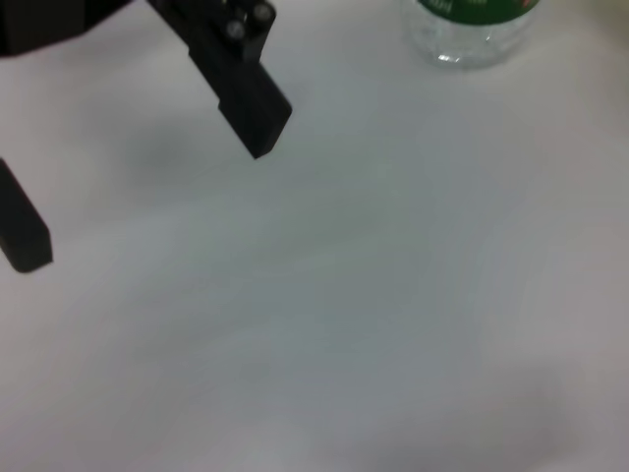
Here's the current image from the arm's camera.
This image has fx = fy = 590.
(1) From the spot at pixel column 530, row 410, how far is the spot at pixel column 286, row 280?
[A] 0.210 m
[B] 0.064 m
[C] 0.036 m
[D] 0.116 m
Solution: D
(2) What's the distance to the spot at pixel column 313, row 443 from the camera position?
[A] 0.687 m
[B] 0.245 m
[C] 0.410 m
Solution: B
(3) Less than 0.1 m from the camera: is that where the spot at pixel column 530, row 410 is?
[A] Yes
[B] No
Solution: B
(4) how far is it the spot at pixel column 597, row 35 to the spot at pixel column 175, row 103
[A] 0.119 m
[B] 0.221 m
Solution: B
